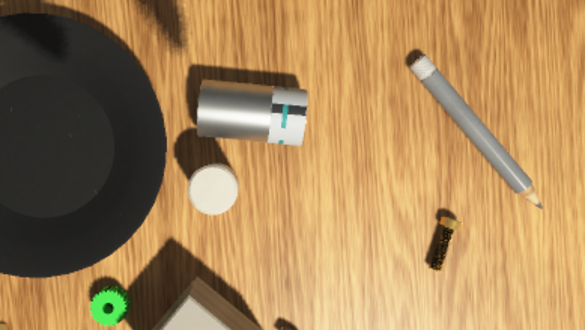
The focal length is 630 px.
How far away from the viewer does the cylinder at x=214, y=189 sit? [centimetres] Round it. Reply in plain English. -> The scene depth at the cylinder at x=214, y=189 is 34 centimetres.
Distance of the gear at x=106, y=311 from camera < 90 centimetres? -> Yes
The battery at x=251, y=112 — depth? [centimetres] Round it. Reply in plain English. -> The estimated depth of the battery at x=251, y=112 from the camera is 35 centimetres.
How far into the scene is the plate at x=33, y=145, counting from the camera? [centimetres] Round it. Reply in plain English. -> The plate at x=33, y=145 lies at roughly 37 centimetres from the camera.
Depth to pixel x=325, y=64, please. [centimetres] Round it. Reply in plain English. -> The scene depth at pixel x=325, y=64 is 39 centimetres.
Checking: how far is pixel x=244, y=308 from my camera right now? [centimetres] Round it. Reply in plain English. -> The picture puts pixel x=244, y=308 at a depth of 39 centimetres.
Less than 21 centimetres between the lens and pixel x=525, y=152? -> No
